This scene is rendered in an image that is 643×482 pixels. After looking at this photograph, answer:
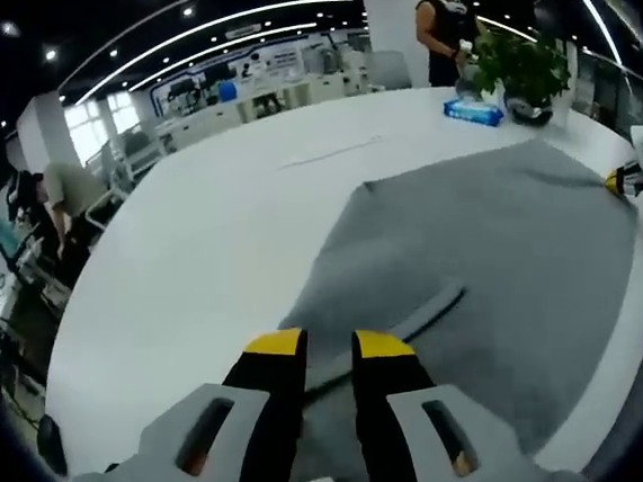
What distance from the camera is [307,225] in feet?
0.914

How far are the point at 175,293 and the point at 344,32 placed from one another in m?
6.625

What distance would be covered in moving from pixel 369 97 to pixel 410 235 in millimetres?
840

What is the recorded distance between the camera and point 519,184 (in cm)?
25.9

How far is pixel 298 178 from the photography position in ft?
1.226

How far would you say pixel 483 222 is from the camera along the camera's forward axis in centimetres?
22.3

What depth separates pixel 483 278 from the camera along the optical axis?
174 millimetres

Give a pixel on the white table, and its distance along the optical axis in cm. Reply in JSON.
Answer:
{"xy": [203, 230], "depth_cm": 31.9}

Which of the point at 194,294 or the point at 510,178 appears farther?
the point at 510,178

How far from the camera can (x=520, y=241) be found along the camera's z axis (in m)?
0.189

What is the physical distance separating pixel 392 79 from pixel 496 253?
2.397 meters

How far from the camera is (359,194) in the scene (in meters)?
0.299

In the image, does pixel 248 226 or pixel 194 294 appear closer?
pixel 194 294

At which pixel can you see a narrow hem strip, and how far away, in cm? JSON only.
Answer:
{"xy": [422, 308], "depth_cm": 16.6}

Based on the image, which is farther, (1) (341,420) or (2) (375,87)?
(2) (375,87)

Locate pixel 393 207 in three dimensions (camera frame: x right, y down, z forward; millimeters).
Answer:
(85, -39, 271)

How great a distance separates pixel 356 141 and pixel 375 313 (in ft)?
1.264

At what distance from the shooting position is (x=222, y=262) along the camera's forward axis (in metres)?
0.258

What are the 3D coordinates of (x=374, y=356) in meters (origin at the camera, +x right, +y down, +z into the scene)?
(0.022, 0.048, 0.089)

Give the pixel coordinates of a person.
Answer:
(441, 20)
